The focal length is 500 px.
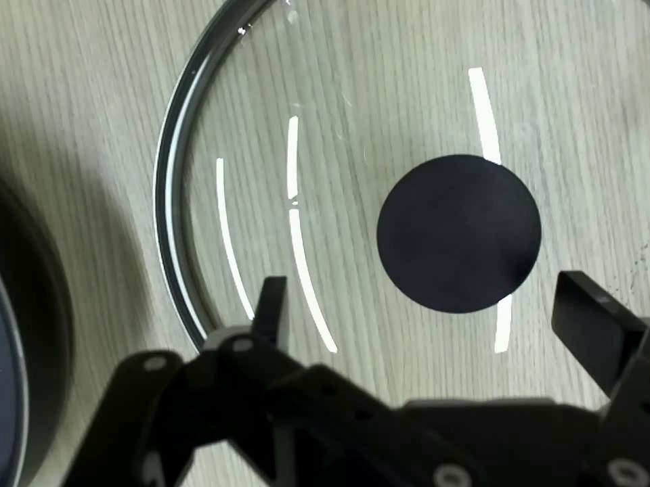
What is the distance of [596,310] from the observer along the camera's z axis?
136 mm

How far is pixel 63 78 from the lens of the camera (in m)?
0.246

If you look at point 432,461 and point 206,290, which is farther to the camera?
point 206,290

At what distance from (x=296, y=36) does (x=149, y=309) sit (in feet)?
0.512

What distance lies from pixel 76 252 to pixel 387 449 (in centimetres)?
23.2

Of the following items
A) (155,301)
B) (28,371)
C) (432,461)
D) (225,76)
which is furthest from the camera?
(155,301)

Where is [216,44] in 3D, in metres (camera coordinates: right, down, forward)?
(-0.050, -0.093, 0.231)

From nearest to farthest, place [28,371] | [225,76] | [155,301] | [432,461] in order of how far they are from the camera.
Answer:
[432,461] < [28,371] < [225,76] < [155,301]

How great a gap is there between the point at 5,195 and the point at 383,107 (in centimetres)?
18.3

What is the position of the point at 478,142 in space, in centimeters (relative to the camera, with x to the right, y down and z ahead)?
(7.1, -4.7, 23.1)

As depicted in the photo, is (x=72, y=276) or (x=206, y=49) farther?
(x=72, y=276)

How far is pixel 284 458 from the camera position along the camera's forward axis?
10.0 cm

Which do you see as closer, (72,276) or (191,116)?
(191,116)

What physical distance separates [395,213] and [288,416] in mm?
92

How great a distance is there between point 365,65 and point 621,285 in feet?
0.520

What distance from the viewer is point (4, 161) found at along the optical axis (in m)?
0.256

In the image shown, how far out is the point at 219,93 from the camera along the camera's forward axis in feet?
0.785

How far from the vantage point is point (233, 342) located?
4.55 inches

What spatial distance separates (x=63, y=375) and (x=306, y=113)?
177mm

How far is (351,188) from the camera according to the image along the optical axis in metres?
0.240

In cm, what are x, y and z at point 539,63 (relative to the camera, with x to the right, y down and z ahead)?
(9.7, -8.1, 22.3)

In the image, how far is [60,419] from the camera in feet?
0.908

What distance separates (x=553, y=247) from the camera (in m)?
0.235
